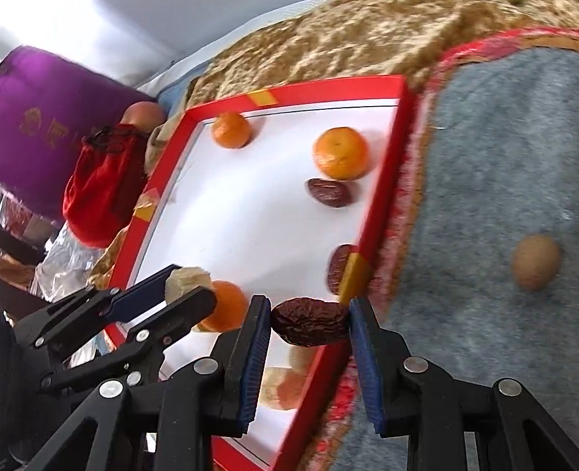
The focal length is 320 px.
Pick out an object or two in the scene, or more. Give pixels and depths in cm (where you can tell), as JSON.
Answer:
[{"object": "purple cloth", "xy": [33, 119]}, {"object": "dark red date", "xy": [311, 323], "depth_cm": 11.4}, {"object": "grey mat", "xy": [560, 358], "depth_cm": 9.6}]

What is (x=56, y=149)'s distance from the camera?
40.6 cm

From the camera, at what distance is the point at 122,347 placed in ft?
0.449

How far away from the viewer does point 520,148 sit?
0.132 metres

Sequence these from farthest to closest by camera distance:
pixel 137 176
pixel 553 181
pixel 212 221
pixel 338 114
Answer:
pixel 137 176 > pixel 212 221 > pixel 338 114 > pixel 553 181

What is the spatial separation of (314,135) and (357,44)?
0.307ft

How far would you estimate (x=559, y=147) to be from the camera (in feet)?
0.379

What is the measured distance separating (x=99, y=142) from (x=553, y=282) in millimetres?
475

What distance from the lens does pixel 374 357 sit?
8.4 centimetres

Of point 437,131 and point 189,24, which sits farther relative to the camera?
point 189,24

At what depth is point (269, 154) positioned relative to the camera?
259 millimetres

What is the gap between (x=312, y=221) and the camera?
208 millimetres

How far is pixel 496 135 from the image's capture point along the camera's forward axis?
5.48 inches

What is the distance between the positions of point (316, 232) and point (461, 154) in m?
0.100

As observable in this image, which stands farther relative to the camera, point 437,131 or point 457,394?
point 437,131

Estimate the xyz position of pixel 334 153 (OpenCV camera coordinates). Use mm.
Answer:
(26, -48, 183)

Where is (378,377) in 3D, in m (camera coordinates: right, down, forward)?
(0.023, 0.037, 0.076)

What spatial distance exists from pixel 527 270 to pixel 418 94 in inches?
4.85
